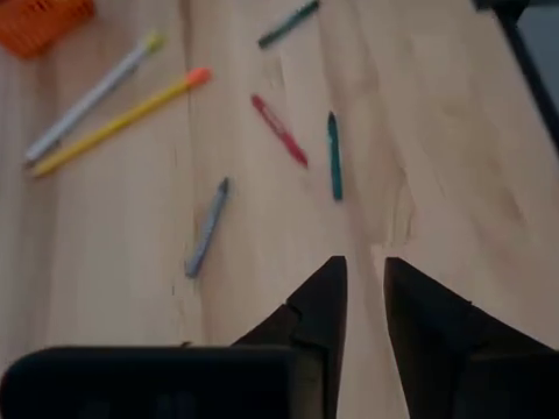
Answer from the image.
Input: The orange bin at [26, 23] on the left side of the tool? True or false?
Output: True.
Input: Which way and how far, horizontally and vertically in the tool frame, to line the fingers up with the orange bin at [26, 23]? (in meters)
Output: The alignment correction needed for the orange bin at [26, 23] in the gripper frame is 0.29 meters left and 0.10 meters up.
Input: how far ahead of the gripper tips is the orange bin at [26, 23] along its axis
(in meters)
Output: The forward distance from the fingertips along the gripper's axis to the orange bin at [26, 23] is 0.28 meters.
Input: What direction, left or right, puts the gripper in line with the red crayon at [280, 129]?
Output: Relative to my fingers, the red crayon at [280, 129] is on my left.
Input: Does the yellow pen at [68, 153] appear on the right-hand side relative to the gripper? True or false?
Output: False.
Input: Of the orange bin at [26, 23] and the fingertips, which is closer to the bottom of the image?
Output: The fingertips are nearer the bottom of the image than the orange bin at [26, 23].
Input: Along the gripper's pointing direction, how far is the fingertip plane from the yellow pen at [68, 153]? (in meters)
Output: Along the tool axis, the yellow pen at [68, 153] sits beyond the tool tip by 0.23 meters.
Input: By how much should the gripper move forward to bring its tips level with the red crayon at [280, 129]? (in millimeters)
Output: In the pointing direction, the distance still to close between the jaws and the red crayon at [280, 129] is 255 millimeters.
